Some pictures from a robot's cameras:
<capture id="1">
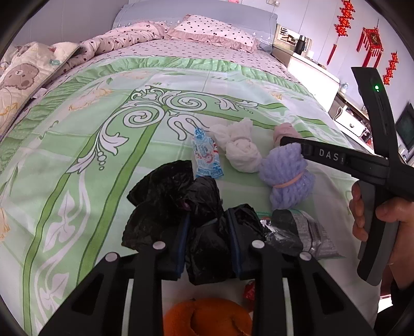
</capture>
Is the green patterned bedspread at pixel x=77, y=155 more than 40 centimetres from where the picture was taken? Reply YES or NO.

NO

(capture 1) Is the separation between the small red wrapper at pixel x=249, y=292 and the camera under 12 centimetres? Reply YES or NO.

YES

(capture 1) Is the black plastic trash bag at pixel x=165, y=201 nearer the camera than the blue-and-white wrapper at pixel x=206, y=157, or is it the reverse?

black plastic trash bag

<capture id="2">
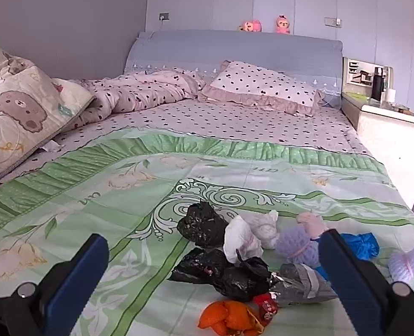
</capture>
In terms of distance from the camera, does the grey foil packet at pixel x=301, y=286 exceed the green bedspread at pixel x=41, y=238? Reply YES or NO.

NO

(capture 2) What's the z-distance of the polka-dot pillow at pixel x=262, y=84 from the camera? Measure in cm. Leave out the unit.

168.4

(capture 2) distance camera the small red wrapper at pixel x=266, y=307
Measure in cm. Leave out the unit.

25.3

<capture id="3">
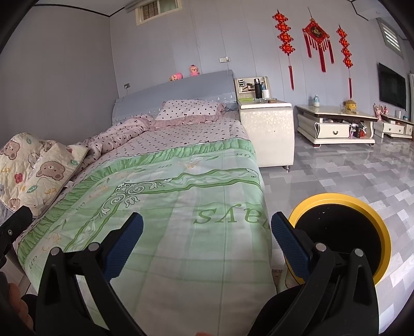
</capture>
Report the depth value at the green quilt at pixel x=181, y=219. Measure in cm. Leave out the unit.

38.0

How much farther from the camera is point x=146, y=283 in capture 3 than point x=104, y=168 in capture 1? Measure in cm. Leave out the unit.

6.5

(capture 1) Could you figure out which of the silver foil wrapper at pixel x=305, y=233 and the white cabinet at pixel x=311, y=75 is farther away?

white cabinet

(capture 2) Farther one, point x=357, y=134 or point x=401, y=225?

point x=357, y=134

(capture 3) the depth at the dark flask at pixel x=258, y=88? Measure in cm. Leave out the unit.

170.0

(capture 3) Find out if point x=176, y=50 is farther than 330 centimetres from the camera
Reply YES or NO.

NO

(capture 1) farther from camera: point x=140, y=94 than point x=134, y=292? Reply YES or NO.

YES

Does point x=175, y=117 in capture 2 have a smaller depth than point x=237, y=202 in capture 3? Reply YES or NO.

NO

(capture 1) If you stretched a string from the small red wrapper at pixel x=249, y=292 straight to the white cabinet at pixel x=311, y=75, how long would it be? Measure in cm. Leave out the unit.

124.9

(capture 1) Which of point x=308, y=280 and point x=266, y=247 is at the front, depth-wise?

point x=308, y=280

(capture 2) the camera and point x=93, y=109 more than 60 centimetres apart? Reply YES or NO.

YES

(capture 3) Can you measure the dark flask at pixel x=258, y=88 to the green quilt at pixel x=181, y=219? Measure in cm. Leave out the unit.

185.1

